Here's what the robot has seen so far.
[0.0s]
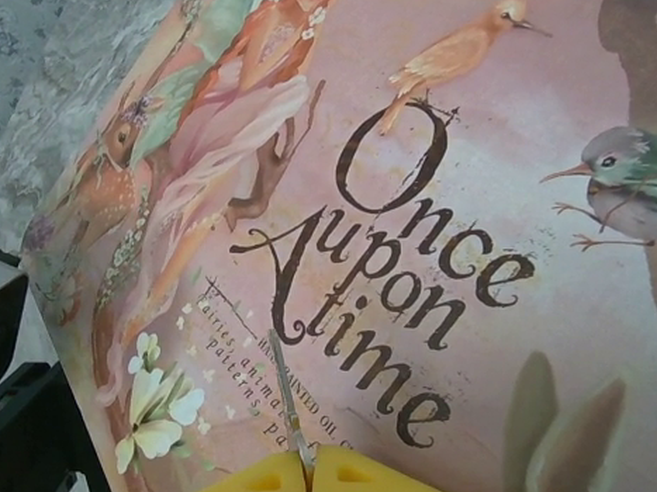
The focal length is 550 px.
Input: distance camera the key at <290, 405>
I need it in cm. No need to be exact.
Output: The key at <290, 405> sits about 11 centimeters away.
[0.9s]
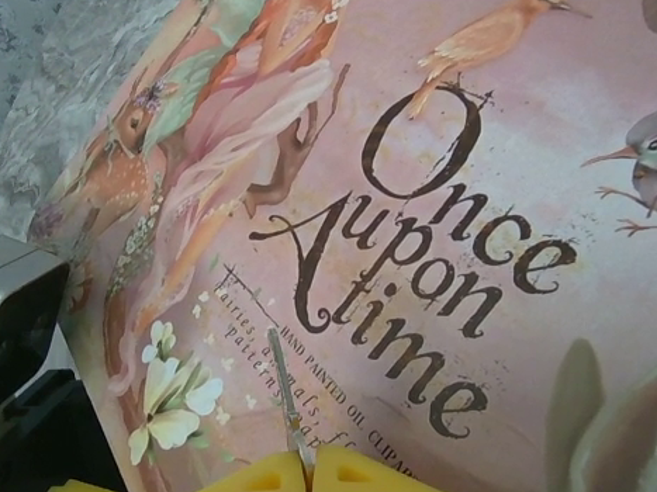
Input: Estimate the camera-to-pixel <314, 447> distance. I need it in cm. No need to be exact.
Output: Its depth is about 10 centimeters.
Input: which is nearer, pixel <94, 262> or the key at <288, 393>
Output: The key at <288, 393> is closer to the camera.
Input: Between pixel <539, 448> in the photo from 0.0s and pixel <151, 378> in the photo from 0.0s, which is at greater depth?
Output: Pixel <151, 378> in the photo from 0.0s, by depth.
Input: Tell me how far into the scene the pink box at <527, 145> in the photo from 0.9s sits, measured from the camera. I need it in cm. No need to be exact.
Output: Estimated at 10 centimeters.
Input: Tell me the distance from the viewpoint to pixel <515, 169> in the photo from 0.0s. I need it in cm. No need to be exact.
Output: Pixel <515, 169> in the photo from 0.0s sits about 10 centimeters away.
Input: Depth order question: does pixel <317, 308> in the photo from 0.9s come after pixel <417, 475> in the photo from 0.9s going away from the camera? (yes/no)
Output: Yes.
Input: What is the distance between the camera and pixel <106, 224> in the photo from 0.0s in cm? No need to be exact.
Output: Close to 18 centimeters.
